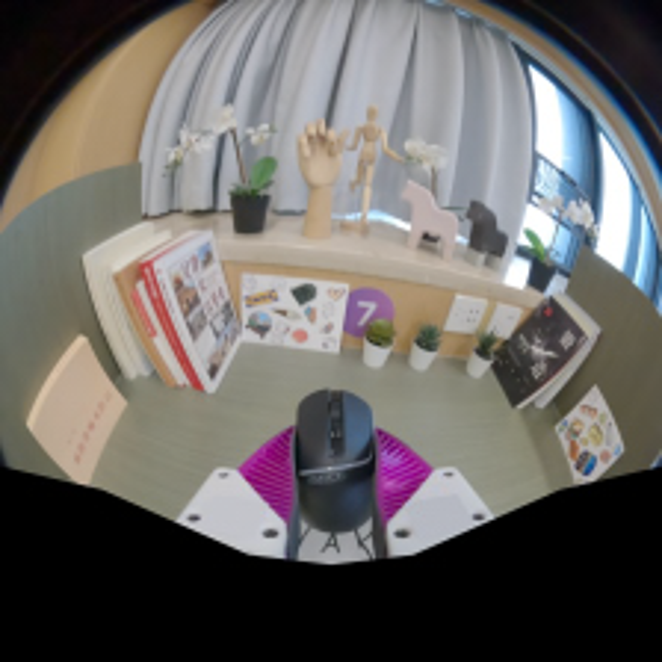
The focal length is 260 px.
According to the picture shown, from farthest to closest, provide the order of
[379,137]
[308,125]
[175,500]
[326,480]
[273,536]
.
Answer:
[379,137]
[308,125]
[175,500]
[326,480]
[273,536]

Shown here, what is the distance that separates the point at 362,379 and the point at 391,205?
628mm

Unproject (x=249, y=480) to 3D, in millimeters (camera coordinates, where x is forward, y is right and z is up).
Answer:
(91, -34, -63)

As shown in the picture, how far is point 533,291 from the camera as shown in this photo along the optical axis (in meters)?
0.48

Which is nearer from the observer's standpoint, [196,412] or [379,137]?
[196,412]

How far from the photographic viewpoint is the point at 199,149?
1.132ft

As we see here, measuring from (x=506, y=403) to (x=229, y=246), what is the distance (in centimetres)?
66.0

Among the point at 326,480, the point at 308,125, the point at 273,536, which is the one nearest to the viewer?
the point at 273,536

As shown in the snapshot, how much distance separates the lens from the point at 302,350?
0.53m

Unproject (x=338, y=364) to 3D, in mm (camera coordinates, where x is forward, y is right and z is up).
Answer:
(508, 13, -69)

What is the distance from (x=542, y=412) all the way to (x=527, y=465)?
0.613 feet

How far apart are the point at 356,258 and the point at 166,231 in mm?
372

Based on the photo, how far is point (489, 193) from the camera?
0.64 meters

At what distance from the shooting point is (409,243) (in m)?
0.52

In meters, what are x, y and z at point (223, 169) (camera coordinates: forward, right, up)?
(0.576, -0.305, 0.451)

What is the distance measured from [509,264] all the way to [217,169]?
931mm

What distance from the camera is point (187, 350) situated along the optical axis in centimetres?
34.9

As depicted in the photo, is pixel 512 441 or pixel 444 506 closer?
pixel 444 506

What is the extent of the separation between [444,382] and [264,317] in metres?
0.40

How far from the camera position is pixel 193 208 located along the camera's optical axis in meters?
0.58

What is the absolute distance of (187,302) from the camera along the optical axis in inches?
13.45

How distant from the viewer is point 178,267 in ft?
1.04
